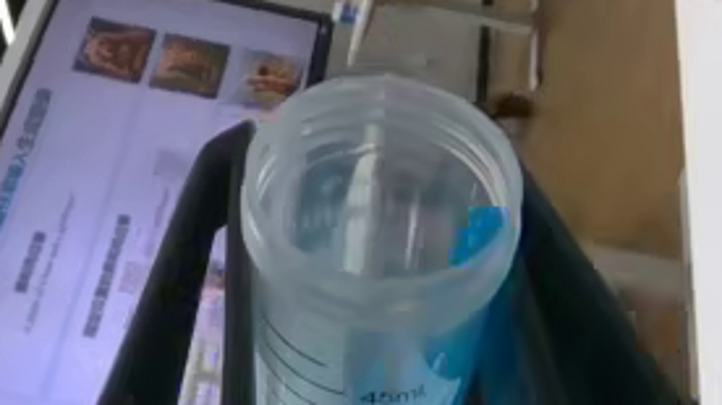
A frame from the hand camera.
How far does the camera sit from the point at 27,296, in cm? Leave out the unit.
272.1

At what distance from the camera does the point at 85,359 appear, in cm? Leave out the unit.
266.0

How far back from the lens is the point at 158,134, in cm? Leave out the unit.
305.5

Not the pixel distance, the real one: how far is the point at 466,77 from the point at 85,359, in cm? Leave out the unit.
211.3

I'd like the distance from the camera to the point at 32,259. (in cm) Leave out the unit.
277.7

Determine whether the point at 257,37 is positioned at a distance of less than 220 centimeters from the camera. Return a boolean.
False

